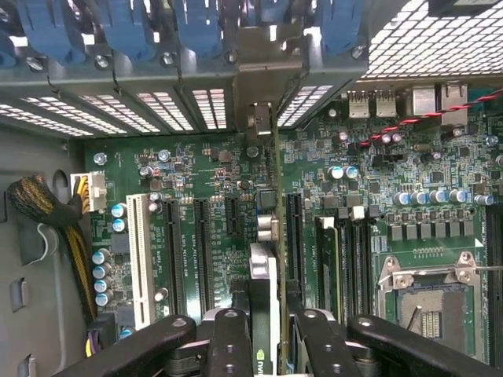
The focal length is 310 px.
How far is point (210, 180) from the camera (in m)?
0.208
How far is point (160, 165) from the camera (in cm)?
20.6
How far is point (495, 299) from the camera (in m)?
0.222
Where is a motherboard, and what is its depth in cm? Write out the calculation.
Position in the image: (383, 236)
Endpoints: (108, 207), (487, 233)
Apparent size = √((487 − 108)² + (233 − 207)²) = 380 px
Real size ≈ 26.6 cm
Depth = focal length × real size ÷ apparent size = 310 × 26.6 ÷ 380 = 21.7 cm
